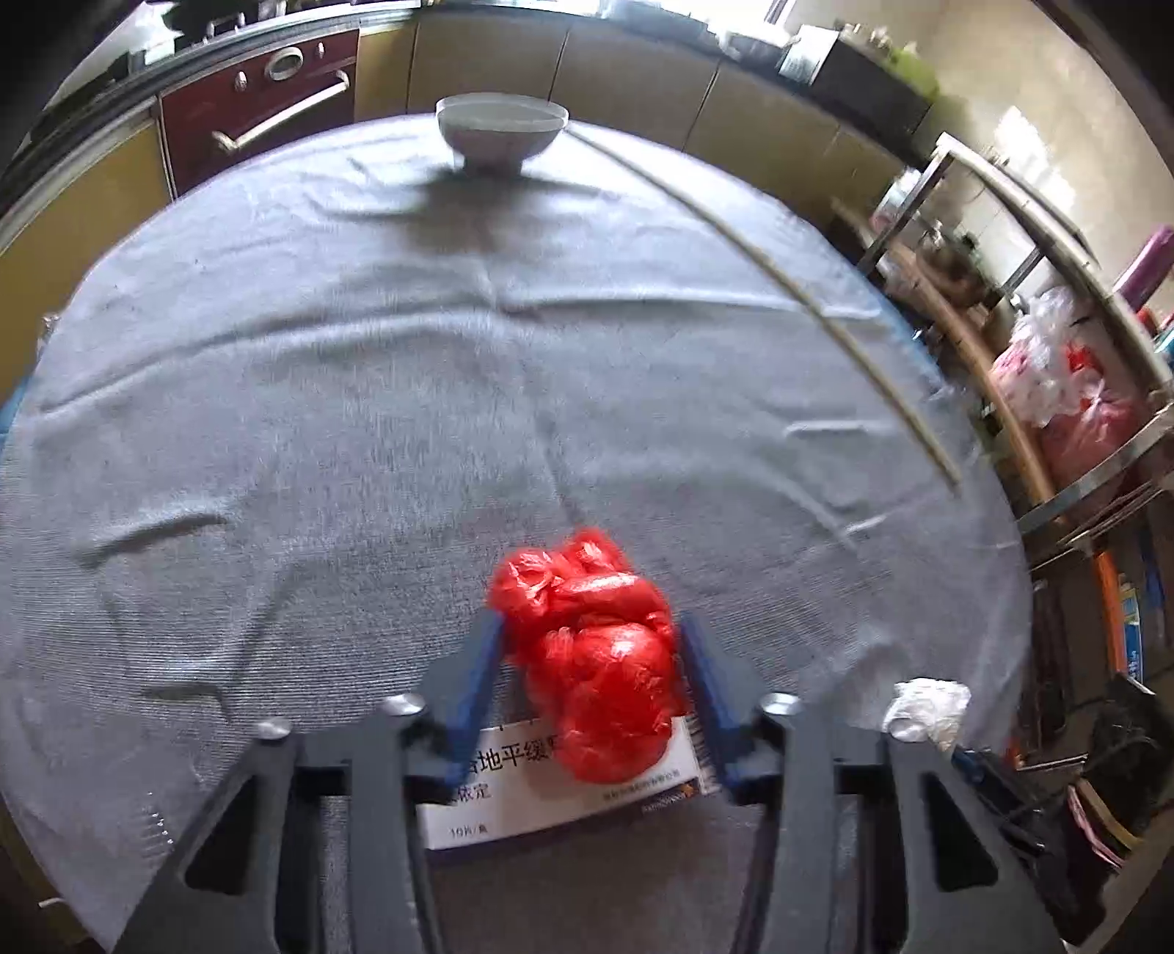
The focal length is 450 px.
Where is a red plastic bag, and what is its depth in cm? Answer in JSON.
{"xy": [588, 627], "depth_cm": 11.3}
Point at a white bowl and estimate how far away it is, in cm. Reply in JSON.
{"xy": [495, 130], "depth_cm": 26.3}
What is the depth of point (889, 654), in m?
0.20
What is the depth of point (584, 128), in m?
0.42
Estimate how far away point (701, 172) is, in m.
0.43
